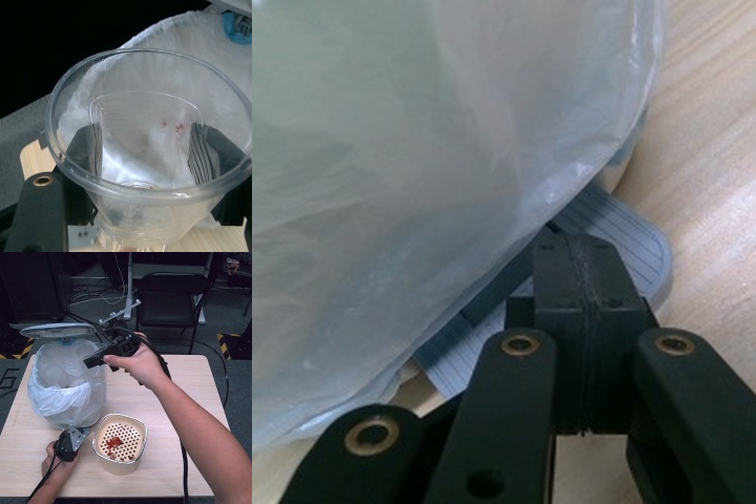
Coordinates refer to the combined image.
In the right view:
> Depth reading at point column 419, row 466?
2.2 inches
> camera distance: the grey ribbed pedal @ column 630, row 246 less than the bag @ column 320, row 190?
no
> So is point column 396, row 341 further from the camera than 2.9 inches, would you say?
yes
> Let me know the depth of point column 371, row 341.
3.9 inches
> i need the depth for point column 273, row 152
2.0 inches
